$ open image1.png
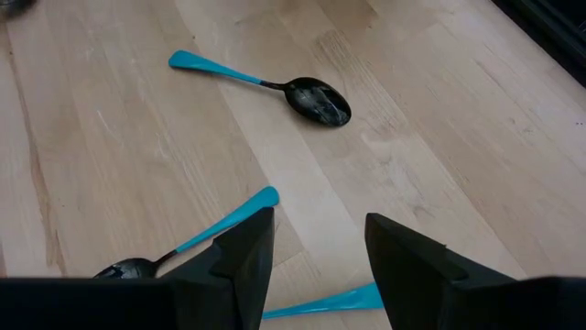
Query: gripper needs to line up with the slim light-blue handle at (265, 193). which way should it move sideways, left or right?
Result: left
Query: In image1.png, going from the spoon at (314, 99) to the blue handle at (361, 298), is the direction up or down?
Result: down
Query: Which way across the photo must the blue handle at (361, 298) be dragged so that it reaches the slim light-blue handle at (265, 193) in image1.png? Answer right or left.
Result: left
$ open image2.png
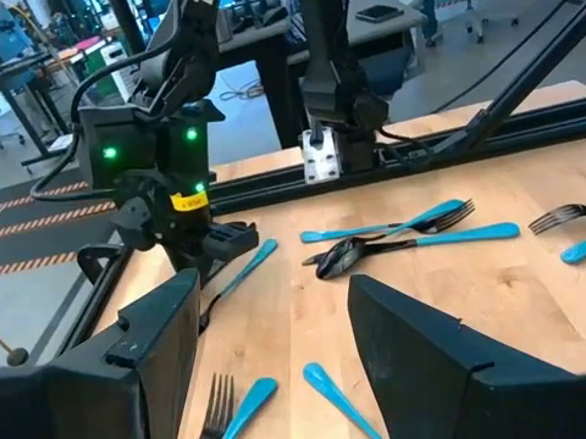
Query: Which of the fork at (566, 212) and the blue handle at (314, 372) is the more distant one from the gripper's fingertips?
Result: fork
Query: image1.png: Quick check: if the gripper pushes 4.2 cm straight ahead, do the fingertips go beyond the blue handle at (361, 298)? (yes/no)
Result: No.
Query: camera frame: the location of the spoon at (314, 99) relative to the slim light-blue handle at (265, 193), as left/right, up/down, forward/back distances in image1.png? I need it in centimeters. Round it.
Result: right by 4; up by 9; forward by 2
